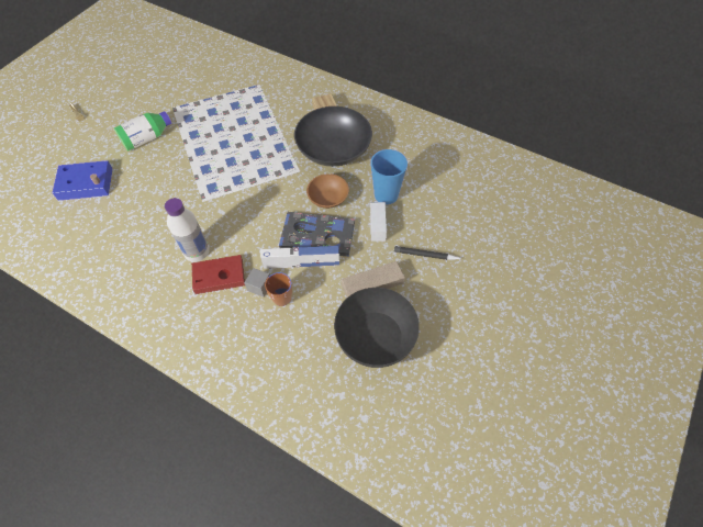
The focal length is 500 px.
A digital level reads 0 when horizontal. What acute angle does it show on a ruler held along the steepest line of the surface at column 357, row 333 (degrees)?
0

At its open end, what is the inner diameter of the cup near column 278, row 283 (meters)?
0.04

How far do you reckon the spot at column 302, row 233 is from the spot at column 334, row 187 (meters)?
0.13

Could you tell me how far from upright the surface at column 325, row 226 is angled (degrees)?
90

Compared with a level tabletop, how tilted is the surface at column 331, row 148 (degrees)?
0

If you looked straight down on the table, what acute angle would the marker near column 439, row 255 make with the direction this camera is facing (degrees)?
79

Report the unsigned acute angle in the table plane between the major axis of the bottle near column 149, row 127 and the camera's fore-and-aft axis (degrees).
53

